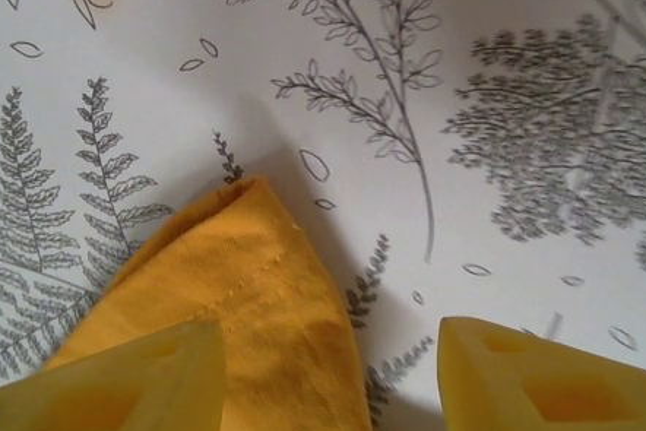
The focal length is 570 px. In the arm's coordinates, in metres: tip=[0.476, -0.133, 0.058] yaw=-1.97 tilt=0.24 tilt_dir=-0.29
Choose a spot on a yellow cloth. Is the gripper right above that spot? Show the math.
Yellow cloth: pixel (233, 262)
Where the gripper would land: (334, 250)
Error right in the picture ≈ -0.022 m
Error up in the picture ≈ 0.001 m
Picture right, in the arm's axes = (cos(yaw), sin(yaw)) = (cos(-1.97), sin(-1.97)) = (-0.389, -0.921)
Picture up, in the arm's axes = (-sin(yaw), cos(yaw)) = (0.921, -0.389)
Move = error right × picture right + error up × picture up = -0.022 × (-0.389, -0.921) + 0.001 × (0.921, -0.389) = (0.009, 0.020) m
Target = tip + move = (0.476, -0.133) + (0.009, 0.020) = (0.485, -0.113) m
Length of the move = √(0.009² + 0.020²) = 0.022 m
Lined up (within 0.02 m)? 0.022 ≥ 0.02, so no
